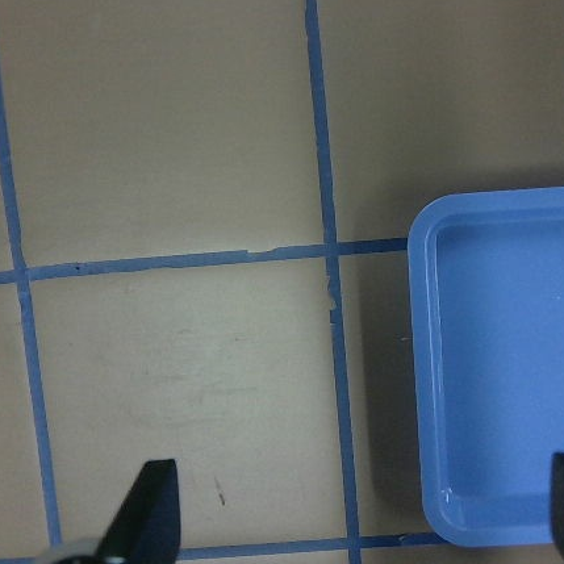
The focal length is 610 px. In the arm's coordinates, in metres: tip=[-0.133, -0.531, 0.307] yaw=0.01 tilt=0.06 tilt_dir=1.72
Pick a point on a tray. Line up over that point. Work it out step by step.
Tray: at (517, 271)
Going straight down, the gripper lands at: (335, 301)
Error right in the image ~ 0.139 m
Error up in the image ~ 0.021 m
Image right, in the arm's axes = (cos(yaw), sin(yaw)) = (cos(0.01), sin(0.01)) = (1.000, 0.010)
Image up, in the arm's axes = (-sin(yaw), cos(yaw)) = (-0.010, 1.000)
Move = error right * image right + error up * image up = 0.139 * (1.000, 0.010) + 0.021 * (-0.010, 1.000) = (0.139, 0.022) m
New position = tip + move = (-0.133, -0.531) + (0.139, 0.022) = (0.006, -0.509) m
Length of the move = sqrt(0.139**2 + 0.022**2) = 0.141 m
Lined up to begin with (within 0.02 m)? 0.141 >= 0.02, so no
